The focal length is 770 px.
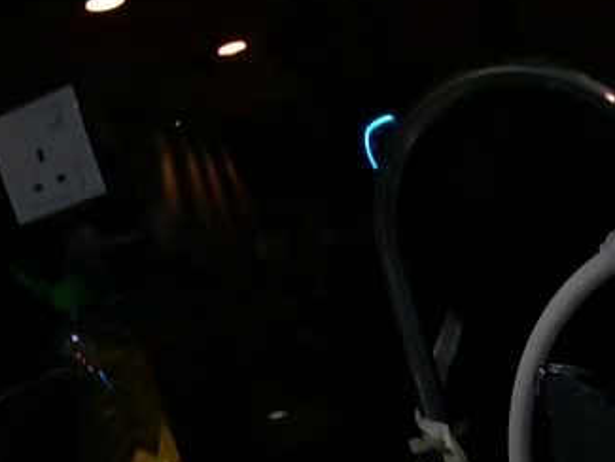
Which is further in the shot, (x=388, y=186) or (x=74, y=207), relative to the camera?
(x=74, y=207)

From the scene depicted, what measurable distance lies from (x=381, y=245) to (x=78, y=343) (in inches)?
8.19

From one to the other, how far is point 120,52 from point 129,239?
13.2 cm

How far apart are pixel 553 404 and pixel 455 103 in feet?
0.964

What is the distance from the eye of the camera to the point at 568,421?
0.098 meters

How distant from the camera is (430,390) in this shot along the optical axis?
0.440 meters

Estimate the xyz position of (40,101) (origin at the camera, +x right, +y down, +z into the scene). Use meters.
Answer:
(-0.196, -0.095, 0.548)

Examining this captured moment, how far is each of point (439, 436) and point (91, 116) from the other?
0.323 m

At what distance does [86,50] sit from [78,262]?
15.3 cm

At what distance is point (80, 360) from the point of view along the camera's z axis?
0.483 m

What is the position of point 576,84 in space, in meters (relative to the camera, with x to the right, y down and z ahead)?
(0.116, -0.063, 0.341)

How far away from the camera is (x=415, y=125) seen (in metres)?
0.399

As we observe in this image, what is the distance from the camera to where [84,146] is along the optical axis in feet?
1.785

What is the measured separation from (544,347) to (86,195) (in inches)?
13.60

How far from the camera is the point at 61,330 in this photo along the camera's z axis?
1.625 feet

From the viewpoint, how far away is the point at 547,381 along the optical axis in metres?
0.107

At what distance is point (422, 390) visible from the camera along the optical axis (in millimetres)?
441

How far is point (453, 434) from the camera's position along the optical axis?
0.437m

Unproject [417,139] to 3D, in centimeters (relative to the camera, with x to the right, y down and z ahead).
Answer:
(5.6, -4.8, 40.4)
